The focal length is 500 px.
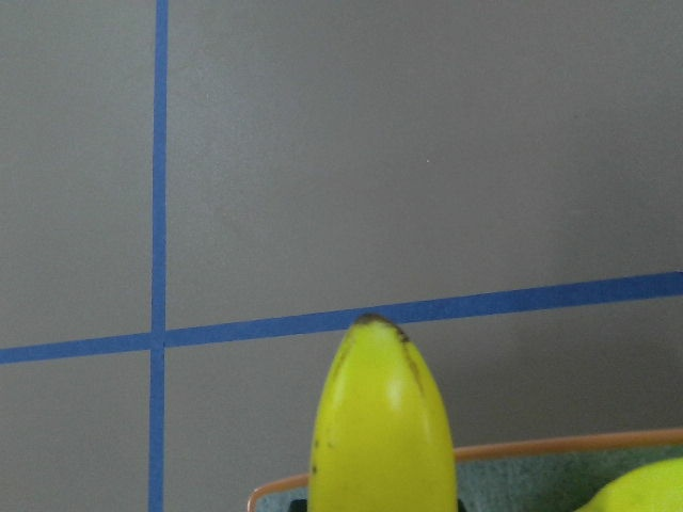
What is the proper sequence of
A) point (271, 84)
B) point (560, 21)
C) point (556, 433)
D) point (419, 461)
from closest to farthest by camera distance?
point (419, 461), point (556, 433), point (560, 21), point (271, 84)

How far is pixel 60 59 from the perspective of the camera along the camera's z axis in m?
0.37

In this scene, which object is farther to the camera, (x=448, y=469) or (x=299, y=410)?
(x=299, y=410)

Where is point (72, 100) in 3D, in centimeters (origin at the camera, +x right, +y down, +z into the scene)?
(-19.6, -11.4, 35.9)

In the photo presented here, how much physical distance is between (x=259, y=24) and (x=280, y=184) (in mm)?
108

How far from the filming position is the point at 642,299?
0.21 m

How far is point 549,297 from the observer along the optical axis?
8.81 inches

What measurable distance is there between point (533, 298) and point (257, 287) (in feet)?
0.47

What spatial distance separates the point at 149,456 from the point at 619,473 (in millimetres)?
238

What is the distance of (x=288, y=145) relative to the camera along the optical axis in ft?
0.94

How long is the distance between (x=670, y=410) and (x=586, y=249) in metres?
0.07

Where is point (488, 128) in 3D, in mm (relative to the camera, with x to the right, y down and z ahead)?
(73, -65, 248)

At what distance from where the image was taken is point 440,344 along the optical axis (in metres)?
0.24

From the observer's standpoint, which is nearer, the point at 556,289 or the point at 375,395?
the point at 375,395

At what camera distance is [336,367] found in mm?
152

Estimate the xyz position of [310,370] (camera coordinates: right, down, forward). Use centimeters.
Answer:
(-1.6, 5.9, 25.8)

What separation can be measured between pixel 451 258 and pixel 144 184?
203 millimetres

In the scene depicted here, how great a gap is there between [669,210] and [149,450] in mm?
293

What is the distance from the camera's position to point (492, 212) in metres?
0.24

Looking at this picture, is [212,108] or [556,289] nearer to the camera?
[556,289]

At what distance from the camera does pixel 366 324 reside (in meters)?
0.15

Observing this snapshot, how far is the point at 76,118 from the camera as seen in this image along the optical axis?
0.35 meters

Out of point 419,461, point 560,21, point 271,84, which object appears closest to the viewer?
point 419,461
